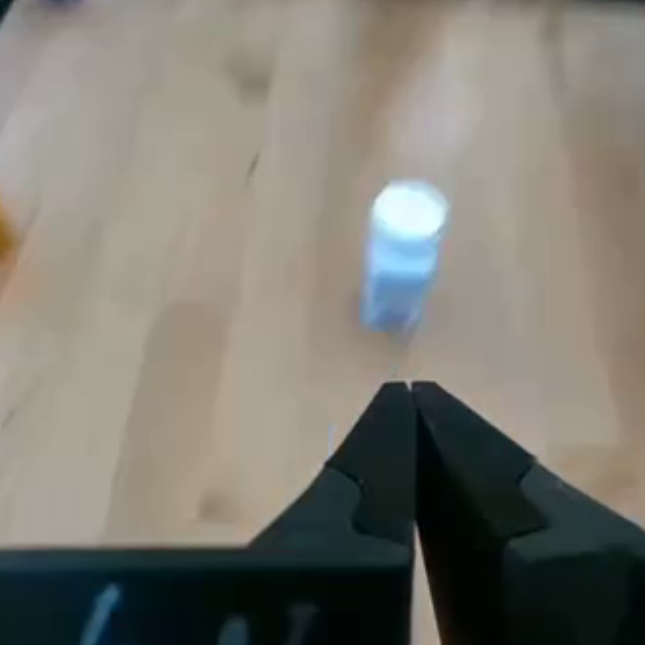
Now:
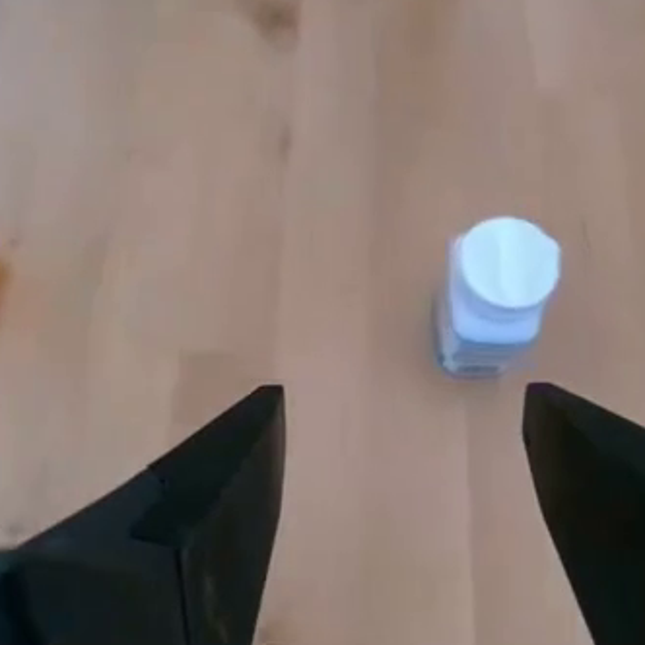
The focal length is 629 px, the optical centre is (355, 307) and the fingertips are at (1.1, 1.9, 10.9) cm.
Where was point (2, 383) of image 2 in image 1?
[8, 319]
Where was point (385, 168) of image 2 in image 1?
[330, 182]
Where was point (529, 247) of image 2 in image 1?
[423, 194]
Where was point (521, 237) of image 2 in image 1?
[418, 190]
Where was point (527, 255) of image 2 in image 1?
[421, 199]
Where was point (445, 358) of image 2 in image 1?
[367, 314]
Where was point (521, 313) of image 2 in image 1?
[419, 245]
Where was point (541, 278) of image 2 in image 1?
[431, 215]
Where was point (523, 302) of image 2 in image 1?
[420, 233]
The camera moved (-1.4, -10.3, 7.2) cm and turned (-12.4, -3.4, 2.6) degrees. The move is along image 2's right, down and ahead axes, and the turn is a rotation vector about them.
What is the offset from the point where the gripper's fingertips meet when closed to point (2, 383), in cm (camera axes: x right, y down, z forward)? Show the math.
Same point in image 1: (8, 319)
Lens distortion: small
Without the rotation = (8, 319) rotated by (12.4, 3.4, -2.6) degrees = (48, 198)
Parallax in y = 198 - 383 = -185 px
Pixels from centre = 198 - 307 = -109 px
Depth = (focal length × move down - pixels from centre × move ahead) / parallax = (629 × (-10.3) - (-109) × 7.2) / (-185) = (-6478.7 - (-784.8)) / (-185) = -5693.9 / (-185) = 30.8 cm
Right of the camera = (x - centre x) × depth / focal length = (2 - 355) × 30.8 / 629 = -17.3 cm
Down from the camera = (y - centre y) × depth / focal length = (383 - 307) × 30.8 / 629 = 3.7 cm
Offset = (right, down, depth) - fingertips = (-17.3, 3.7, 30.8) - (1.1, 1.9, 10.9) = (-18.4, 1.8, 19.9) cm
If I closed now, would that point be between the fingertips? no
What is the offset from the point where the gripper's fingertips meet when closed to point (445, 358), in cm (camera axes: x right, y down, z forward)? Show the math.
Same point in image 1: (367, 314)
Lens distortion: small
Without the rotation = (367, 314) rotated by (12.4, 3.4, -2.6) degrees = (402, 174)
Parallax in y = 174 - 358 = -184 px
Pixels from centre = 174 - 307 = -133 px
Depth = (focal length × move down - pixels from centre × move ahead) / parallax = (629 × (-10.3) - (-133) × 7.2) / (-184) = (-6478.7 - (-957.6)) / (-184) = -5521.1 / (-184) = 30.0 cm
Right of the camera = (x - centre x) × depth / focal length = (445 - 355) × 30.0 / 629 = 4.3 cm
Down from the camera = (y - centre y) × depth / focal length = (358 - 307) × 30.0 / 629 = 2.4 cm
Offset = (right, down, depth) - fingertips = (4.3, 2.4, 30.0) - (1.1, 1.9, 10.9) = (3.2, 0.5, 19.1) cm
If I closed now, would that point be between the fingertips? no
